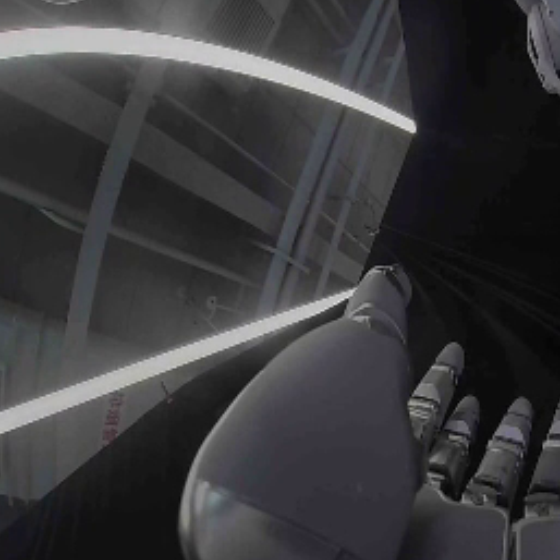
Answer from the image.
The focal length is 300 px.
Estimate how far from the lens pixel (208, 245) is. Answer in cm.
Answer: Pixel (208, 245) sits about 255.6 cm away.
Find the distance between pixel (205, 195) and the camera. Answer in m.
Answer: It's 2.443 m away.
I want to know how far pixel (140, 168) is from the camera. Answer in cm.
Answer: Depth: 209.2 cm.
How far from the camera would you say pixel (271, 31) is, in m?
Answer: Around 2.462 m.
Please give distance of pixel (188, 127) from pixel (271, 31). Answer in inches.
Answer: Close to 42.8 in.
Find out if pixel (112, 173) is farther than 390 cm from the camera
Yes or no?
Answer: no
